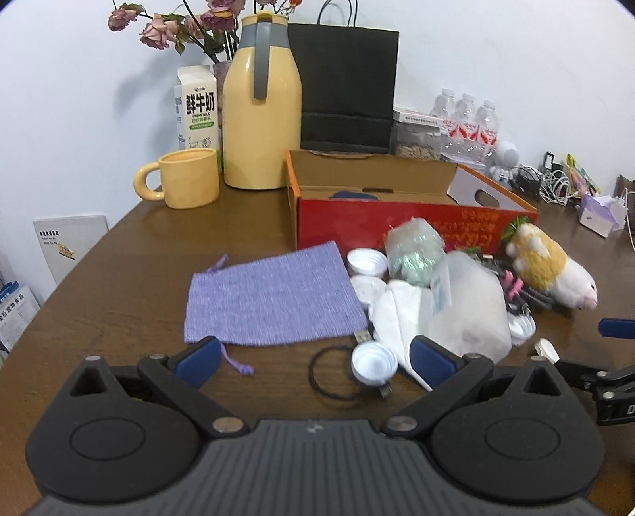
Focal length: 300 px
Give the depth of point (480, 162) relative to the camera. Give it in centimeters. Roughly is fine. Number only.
65
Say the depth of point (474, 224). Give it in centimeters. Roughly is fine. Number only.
31
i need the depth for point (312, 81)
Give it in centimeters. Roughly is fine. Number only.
52
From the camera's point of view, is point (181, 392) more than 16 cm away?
no
